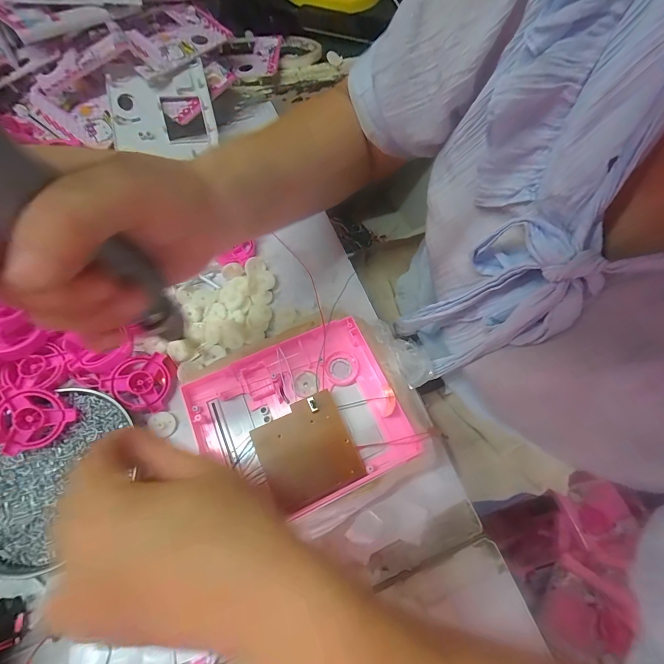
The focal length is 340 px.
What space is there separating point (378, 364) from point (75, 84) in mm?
473

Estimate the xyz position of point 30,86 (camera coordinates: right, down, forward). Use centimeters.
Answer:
(-35.8, -29.2, 40.1)

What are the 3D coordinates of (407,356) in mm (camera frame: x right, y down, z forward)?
(71, 23, 315)

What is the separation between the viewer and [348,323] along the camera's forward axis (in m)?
0.313

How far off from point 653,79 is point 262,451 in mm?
306

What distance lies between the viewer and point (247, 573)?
14.1 cm

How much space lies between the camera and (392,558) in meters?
0.278

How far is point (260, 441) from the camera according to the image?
0.887ft

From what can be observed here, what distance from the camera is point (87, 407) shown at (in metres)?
0.298

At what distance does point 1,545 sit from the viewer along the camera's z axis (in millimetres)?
260

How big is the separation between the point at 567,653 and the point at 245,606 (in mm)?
645

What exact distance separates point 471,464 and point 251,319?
0.294m

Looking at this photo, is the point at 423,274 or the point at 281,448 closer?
the point at 281,448

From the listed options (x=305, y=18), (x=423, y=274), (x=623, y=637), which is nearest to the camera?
(x=423, y=274)

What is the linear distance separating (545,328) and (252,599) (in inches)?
8.23

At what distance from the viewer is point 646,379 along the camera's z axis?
0.531ft

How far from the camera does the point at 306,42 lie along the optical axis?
1.835 feet

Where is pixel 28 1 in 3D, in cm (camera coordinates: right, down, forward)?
(-34.5, -37.5, 38.3)

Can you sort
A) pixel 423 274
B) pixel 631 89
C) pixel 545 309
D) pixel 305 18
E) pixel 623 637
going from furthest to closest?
pixel 305 18 > pixel 623 637 > pixel 423 274 > pixel 545 309 > pixel 631 89

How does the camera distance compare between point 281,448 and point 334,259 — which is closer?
point 281,448

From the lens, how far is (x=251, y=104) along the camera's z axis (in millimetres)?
494

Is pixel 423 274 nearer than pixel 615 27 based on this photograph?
No

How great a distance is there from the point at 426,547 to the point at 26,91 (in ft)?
2.142
